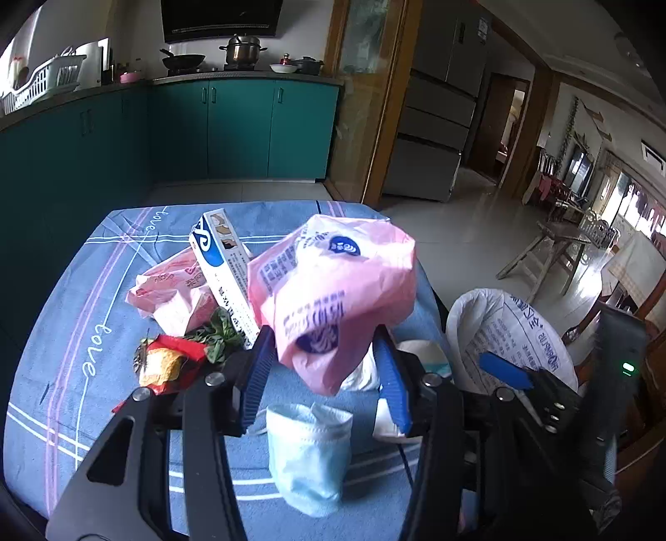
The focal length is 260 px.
(1) Hey, how wide's the pink plastic bag at column 333, row 295? Measure in meters.
Solution: 0.078 meters
(2) Which has the larger distance to the camera, the red wrapper at column 167, row 366 or the grey fridge at column 441, row 124?
Solution: the grey fridge
(3) depth from camera for the pink plastic bag at column 333, row 295
Measure in meters.
Solution: 0.101 meters
(4) Which sits in front relative to the camera, the long white box at column 225, row 274 or the light blue mask at column 308, row 454?
Solution: the light blue mask
